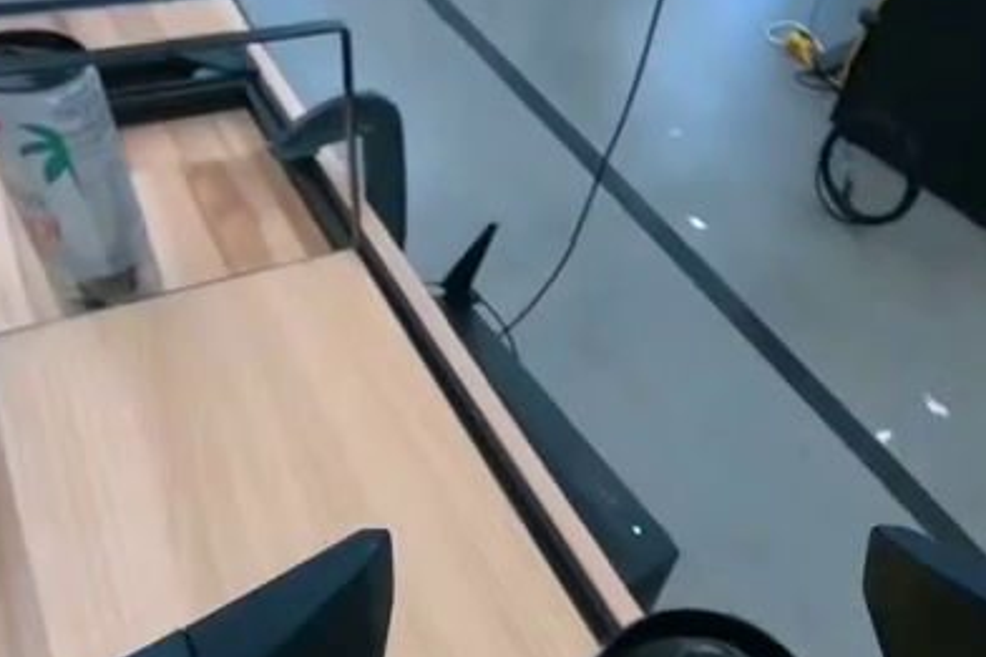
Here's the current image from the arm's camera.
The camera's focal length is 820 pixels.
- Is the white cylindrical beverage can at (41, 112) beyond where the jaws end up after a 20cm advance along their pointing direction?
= yep
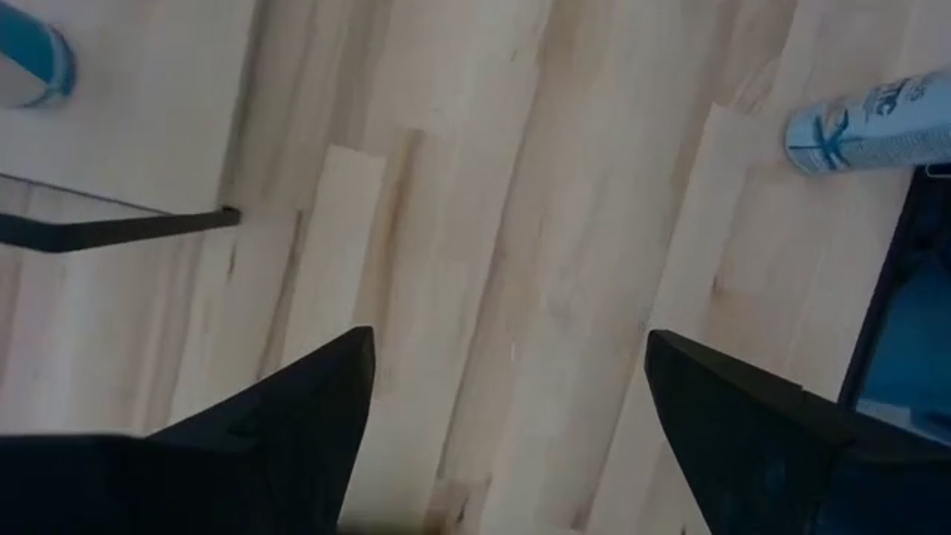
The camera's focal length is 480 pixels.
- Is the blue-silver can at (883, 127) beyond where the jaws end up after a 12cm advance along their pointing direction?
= yep
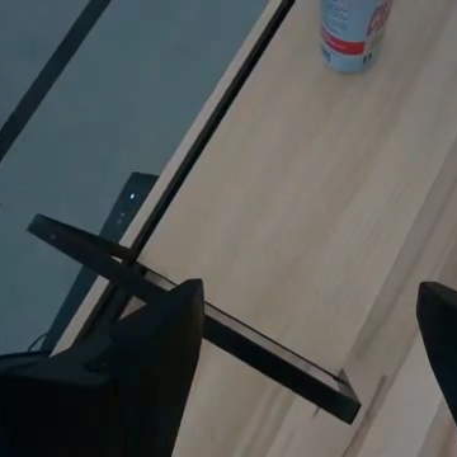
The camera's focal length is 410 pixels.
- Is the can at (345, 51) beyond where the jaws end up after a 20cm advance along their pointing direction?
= yep
